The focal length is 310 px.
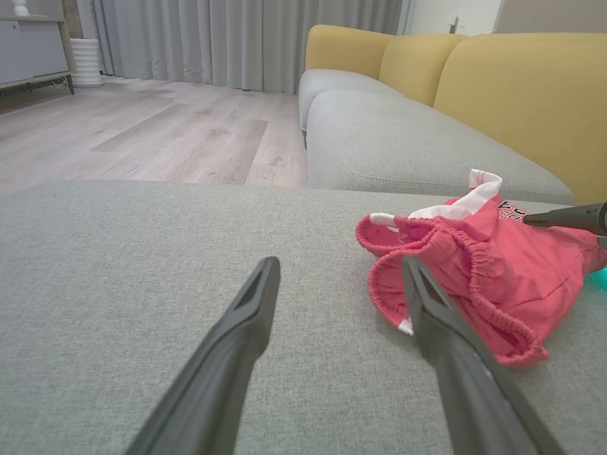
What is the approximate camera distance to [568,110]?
698 millimetres

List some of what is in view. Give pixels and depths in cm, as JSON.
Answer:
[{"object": "waistband", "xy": [439, 253], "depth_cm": 17.2}]

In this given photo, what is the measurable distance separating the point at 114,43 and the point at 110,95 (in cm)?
108.4

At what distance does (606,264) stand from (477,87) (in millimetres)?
1113

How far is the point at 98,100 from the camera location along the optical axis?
90.54 inches

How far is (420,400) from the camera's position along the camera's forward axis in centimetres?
15.4

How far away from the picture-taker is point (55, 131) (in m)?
1.663

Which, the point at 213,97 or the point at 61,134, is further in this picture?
the point at 213,97

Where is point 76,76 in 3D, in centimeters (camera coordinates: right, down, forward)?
(-176.3, -117.7, 258.9)

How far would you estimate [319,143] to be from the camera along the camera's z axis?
89.7 cm

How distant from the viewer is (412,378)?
16.4 cm

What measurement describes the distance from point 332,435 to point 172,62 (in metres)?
3.813

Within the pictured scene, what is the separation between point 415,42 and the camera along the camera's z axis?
1.770 m

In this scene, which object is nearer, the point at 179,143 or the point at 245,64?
the point at 179,143

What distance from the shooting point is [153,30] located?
312.7 centimetres

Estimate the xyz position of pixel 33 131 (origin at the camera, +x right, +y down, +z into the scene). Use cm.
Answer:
(-132.8, -47.3, 164.2)

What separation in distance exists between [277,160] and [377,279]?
56.21 inches

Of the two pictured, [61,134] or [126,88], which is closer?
[61,134]
